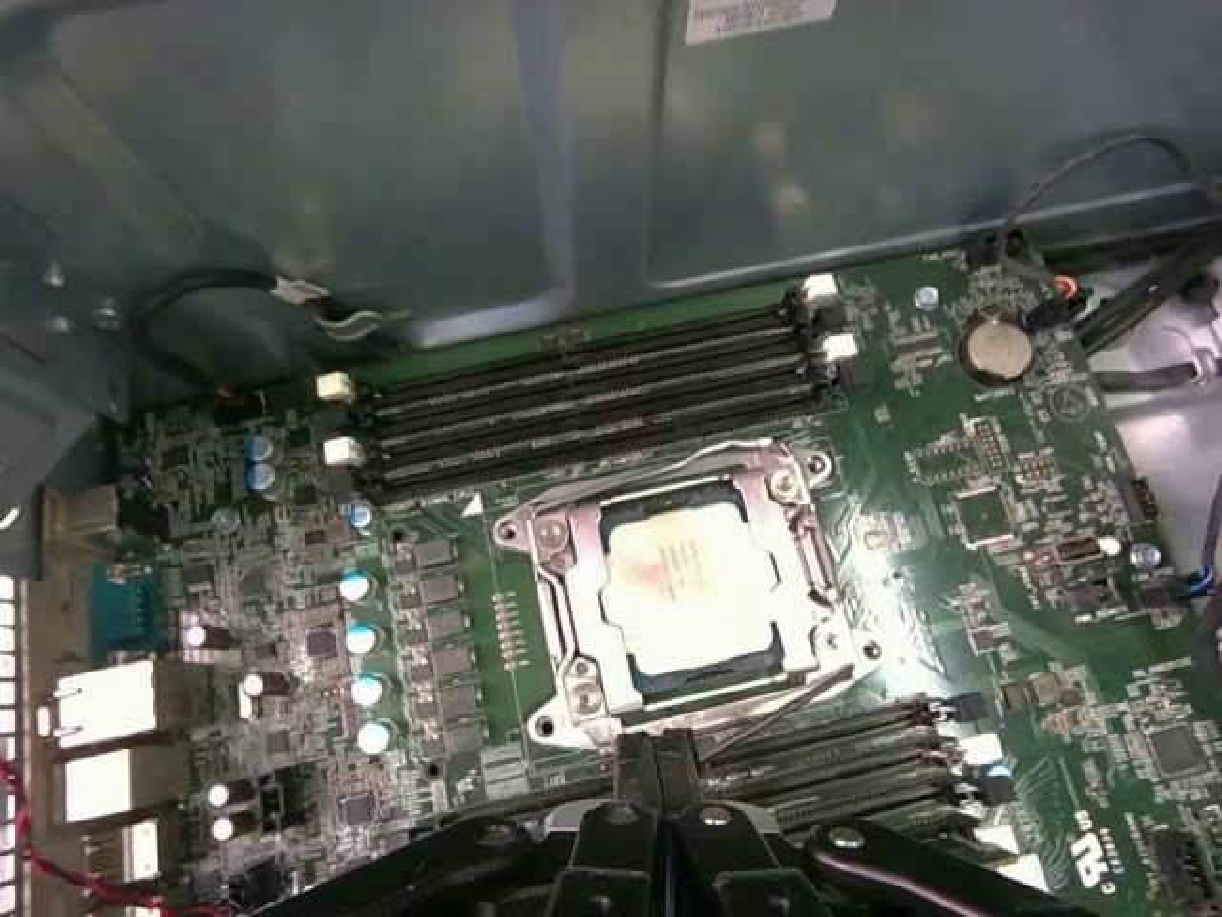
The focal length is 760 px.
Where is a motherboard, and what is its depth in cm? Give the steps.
Position in the image: (447, 568)
Endpoints: (95, 578), (1181, 583)
Span in pixels = √((1181 − 95)² + (583 − 578)²) = 1086 px
Physical span ≈ 31.5 cm
Distance from the camera = focal length × physical span / span in pixels = 760 × 31.5 / 1086 = 22.0 cm
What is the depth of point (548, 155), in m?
0.175
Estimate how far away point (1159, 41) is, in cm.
18.2
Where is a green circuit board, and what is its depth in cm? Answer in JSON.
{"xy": [982, 511], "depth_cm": 22.9}
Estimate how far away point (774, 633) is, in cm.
21.3
